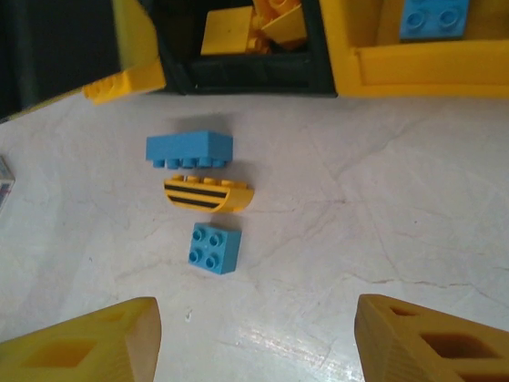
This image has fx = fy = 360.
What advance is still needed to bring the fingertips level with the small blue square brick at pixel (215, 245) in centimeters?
14.2
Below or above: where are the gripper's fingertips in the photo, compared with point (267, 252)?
below
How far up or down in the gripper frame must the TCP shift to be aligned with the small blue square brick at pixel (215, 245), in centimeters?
down 8.3
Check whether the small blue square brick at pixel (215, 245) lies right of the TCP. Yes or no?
no
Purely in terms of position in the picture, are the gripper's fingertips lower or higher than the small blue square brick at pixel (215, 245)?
lower
